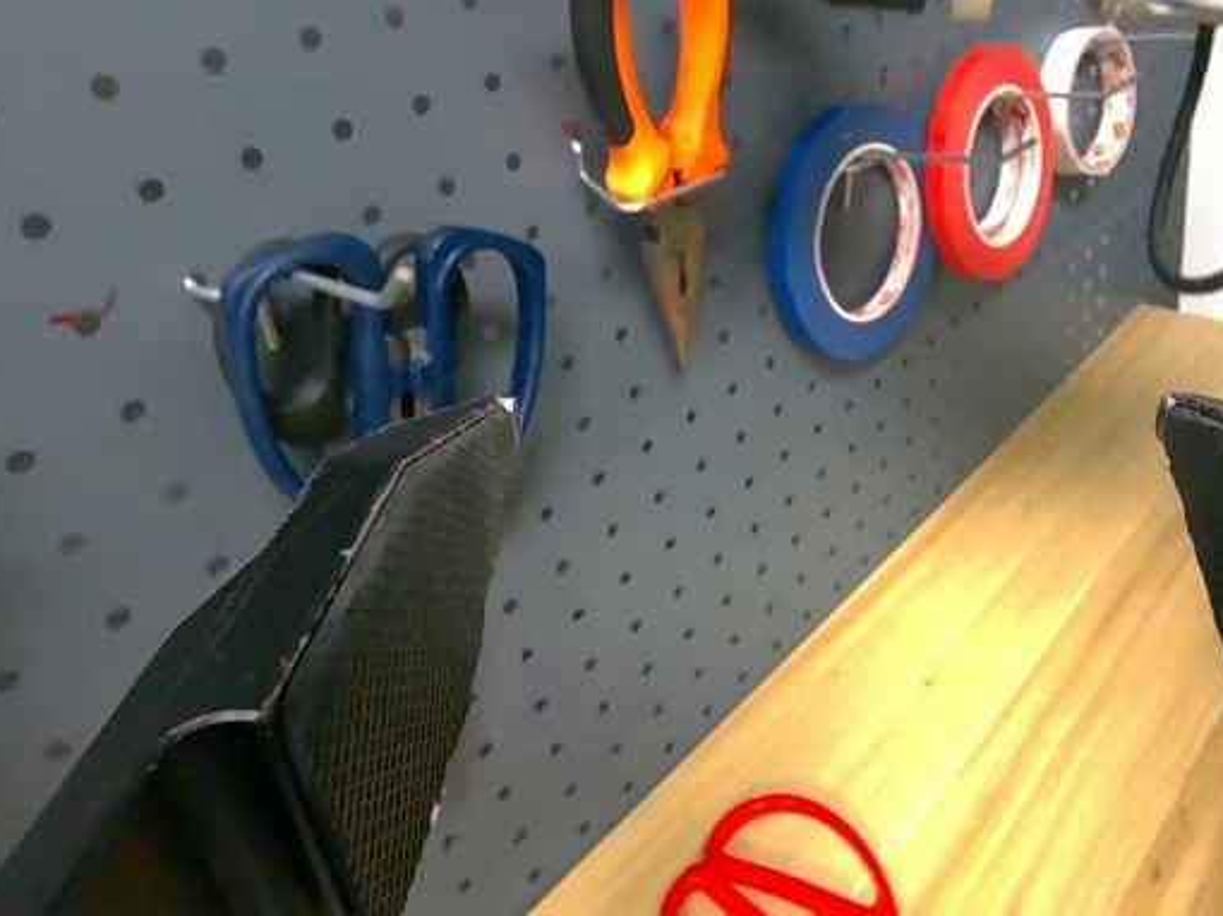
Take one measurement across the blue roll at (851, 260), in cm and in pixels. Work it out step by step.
Physical span ≈ 10.9 cm
Edge pixels: (851, 106), (851, 360)
Span in pixels = 360 - 106 = 254 px
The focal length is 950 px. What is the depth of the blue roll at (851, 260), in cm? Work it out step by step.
Depth = focal length · physical span / span in pixels = 950 · 10.9 / 254 = 40.8 cm
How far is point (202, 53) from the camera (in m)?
0.223
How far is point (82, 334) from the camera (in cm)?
21.7
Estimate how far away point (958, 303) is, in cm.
52.9
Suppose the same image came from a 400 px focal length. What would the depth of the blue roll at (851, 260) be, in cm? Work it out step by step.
Depth = focal length · physical span / span in pixels = 400 · 10.9 / 254 = 17.2 cm
